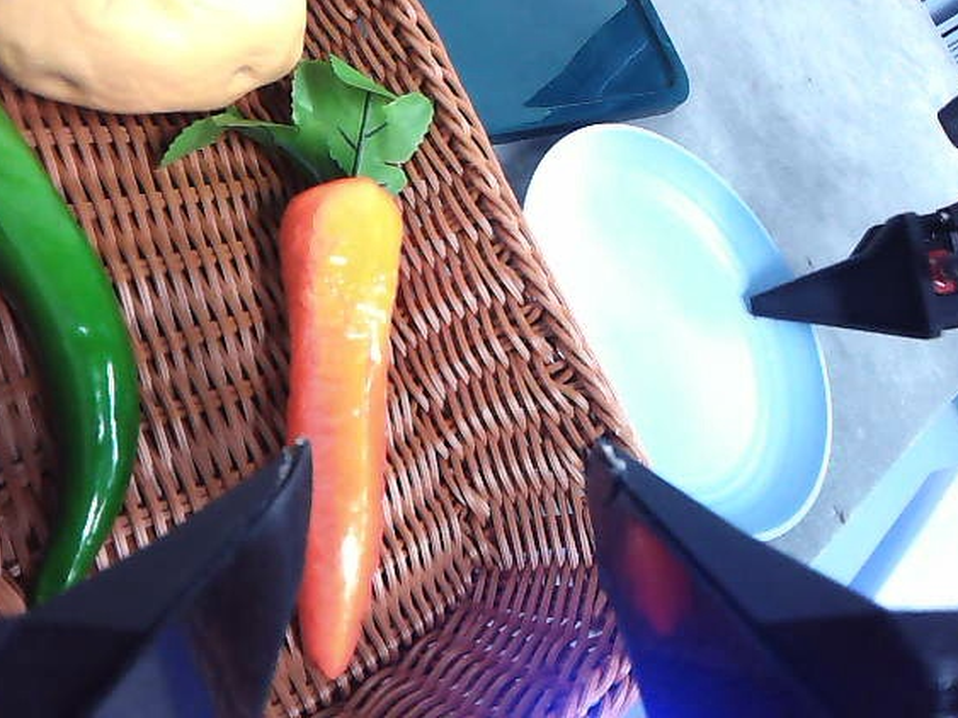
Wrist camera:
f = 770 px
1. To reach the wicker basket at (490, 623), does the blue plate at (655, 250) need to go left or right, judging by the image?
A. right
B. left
B.
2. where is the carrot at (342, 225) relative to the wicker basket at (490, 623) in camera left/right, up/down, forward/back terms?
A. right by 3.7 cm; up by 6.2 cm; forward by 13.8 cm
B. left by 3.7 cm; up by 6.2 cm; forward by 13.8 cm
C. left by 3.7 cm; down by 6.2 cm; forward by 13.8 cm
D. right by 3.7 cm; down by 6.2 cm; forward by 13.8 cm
B.
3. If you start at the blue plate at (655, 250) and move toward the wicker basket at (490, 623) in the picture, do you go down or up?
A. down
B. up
A.
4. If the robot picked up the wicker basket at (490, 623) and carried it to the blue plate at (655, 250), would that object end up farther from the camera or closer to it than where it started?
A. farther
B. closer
A.
